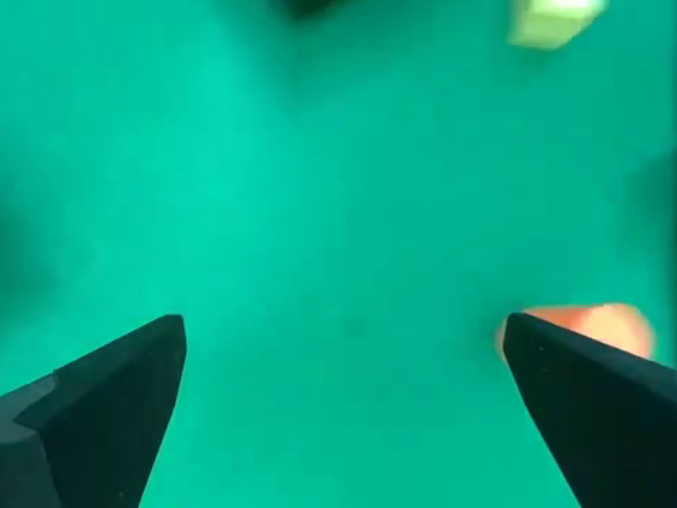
1. Which is at a greater distance from the camera, point [120, 27] or point [141, 363]?
Point [120, 27].
2. Out of point [153, 209] and point [526, 354], which is closer in?
Point [526, 354].
3. Guess how far point [332, 308] is from the lens.
Roughly 9.4 in.
4. Give me the range from the camera to point [597, 409].
Roughly 3.2 in.
5. what depth is point [491, 186] at
Roughly 10.3 in.
6. Now find how far point [332, 308] is from point [491, 186].
Roughly 4.4 in.
